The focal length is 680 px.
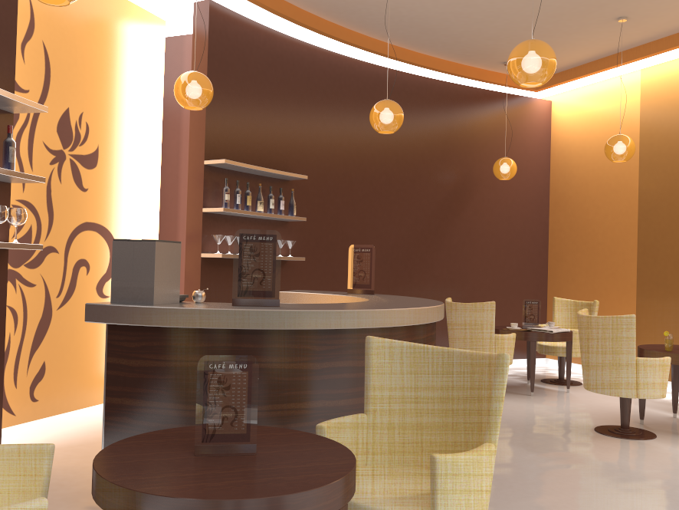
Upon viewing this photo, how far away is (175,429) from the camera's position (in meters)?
2.63

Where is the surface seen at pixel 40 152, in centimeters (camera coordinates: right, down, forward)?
(-244, -84, 547)

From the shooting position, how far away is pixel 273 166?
23.5 ft

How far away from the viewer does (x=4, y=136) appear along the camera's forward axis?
4200mm

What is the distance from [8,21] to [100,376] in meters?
3.24

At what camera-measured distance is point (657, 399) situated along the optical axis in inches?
290

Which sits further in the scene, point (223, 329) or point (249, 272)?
point (249, 272)

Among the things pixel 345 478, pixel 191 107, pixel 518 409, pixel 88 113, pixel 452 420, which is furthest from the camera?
pixel 518 409

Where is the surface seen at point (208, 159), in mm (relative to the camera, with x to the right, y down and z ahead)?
(-1231, -903, 6367)

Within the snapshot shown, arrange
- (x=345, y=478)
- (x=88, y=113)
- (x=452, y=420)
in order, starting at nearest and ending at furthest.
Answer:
(x=345, y=478) < (x=452, y=420) < (x=88, y=113)

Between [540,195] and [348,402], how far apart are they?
22.8 feet

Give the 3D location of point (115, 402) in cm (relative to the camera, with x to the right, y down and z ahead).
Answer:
(-116, 76, 348)

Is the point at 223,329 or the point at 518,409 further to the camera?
the point at 518,409

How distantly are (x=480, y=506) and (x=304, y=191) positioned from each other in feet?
17.5

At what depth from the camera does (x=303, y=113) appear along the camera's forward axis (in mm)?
7511

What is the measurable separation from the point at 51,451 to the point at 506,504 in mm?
2616

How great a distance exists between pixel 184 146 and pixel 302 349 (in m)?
4.41

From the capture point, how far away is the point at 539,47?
13.7 ft

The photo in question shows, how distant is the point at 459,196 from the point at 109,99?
476 centimetres

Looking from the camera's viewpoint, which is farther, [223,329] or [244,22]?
[244,22]

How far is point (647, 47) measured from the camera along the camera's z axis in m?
7.93

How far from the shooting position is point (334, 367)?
11.9 ft

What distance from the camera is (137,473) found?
6.77 feet
